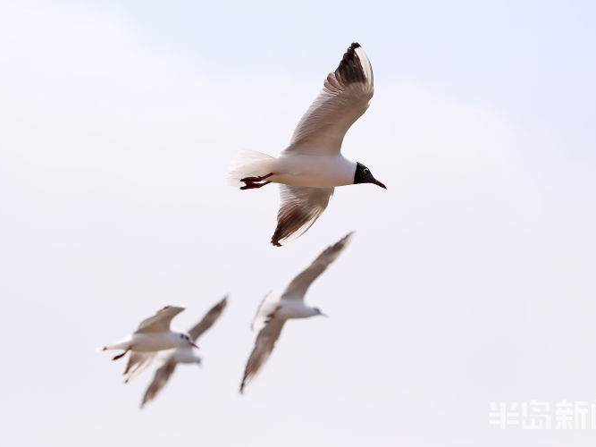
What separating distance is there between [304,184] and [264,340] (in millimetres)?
7528

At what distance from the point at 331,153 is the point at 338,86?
878mm

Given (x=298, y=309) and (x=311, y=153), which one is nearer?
(x=311, y=153)

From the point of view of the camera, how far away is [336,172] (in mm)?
11585

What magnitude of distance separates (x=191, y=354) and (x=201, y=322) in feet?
2.34

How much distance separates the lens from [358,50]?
10.8 meters

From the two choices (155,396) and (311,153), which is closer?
(311,153)

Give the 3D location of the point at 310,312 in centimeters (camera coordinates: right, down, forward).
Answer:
(20, 139, 1878)

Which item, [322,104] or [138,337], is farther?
[138,337]

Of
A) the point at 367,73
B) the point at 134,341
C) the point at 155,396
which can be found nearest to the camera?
the point at 367,73

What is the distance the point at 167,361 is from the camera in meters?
20.5

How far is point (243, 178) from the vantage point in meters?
11.6

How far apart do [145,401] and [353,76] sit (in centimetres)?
1114

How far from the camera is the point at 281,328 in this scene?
61.9 ft

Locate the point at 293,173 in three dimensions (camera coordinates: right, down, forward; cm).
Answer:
(-4, -48, 1148)

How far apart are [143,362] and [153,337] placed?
1.13 m

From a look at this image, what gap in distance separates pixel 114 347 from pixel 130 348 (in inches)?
12.0

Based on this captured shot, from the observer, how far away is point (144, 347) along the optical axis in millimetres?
17256

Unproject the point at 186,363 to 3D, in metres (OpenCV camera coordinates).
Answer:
(-1.94, 2.43, 20.82)

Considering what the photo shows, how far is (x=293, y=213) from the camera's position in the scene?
40.3 feet

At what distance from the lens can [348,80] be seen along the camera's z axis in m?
10.9

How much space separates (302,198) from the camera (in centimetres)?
1232

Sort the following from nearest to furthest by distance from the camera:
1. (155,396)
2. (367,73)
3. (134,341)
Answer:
(367,73) → (134,341) → (155,396)
